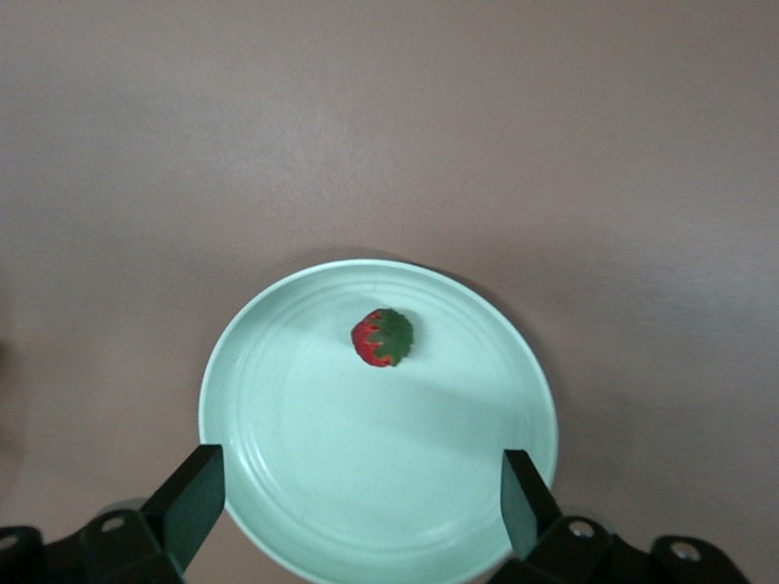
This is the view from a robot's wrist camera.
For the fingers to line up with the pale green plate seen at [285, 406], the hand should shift 5.4 centimetres left.
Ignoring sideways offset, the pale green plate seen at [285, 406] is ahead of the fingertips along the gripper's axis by 11.7 centimetres.
